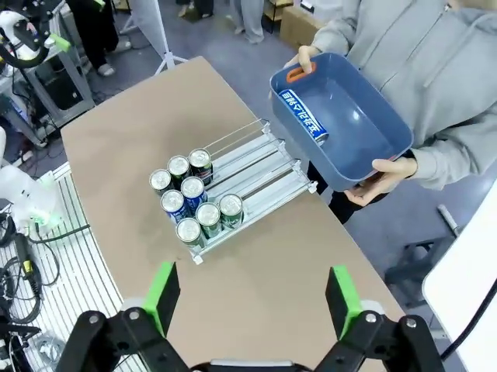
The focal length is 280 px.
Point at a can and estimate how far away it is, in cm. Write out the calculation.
Position in the image: (207, 215)
Edges: (200, 224), (220, 213)
Size in the image = √((220 − 200)² + (224 − 213)²) = 23 px
Actual size ≈ 4.7 cm
Distance from the camera = focal length × actual size / size in the image = 280 × 4.7 / 23 = 57.2 cm
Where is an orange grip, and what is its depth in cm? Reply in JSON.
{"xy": [296, 74], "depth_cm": 57.7}
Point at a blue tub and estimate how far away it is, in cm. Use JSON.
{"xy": [366, 129], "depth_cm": 58.7}
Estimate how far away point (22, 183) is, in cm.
67.4
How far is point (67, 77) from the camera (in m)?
1.74
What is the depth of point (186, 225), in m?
0.57
